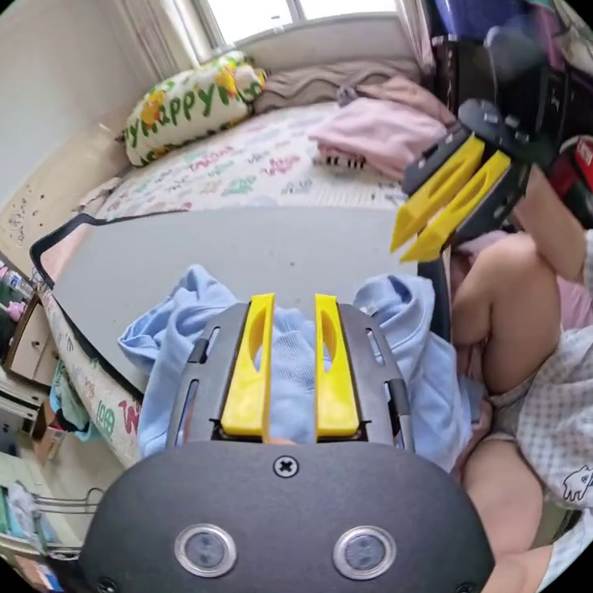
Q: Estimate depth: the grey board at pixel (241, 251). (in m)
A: The camera is 0.384 metres from the grey board at pixel (241, 251).
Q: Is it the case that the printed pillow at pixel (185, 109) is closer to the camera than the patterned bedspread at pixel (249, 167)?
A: No.
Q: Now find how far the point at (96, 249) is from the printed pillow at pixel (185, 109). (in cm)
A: roughly 90.4 centimetres
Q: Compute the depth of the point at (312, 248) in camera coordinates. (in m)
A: Estimated at 0.342 metres.
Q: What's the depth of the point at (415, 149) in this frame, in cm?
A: Estimated at 39.1 centimetres.
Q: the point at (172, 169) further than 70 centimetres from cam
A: Yes.
